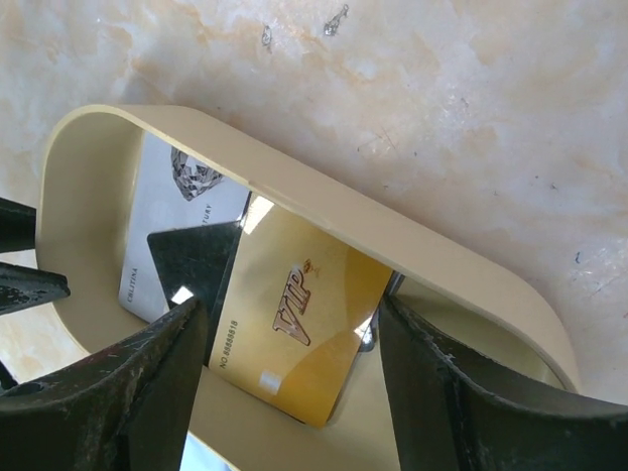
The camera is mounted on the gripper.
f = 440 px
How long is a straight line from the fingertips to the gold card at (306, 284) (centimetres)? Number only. 0.9
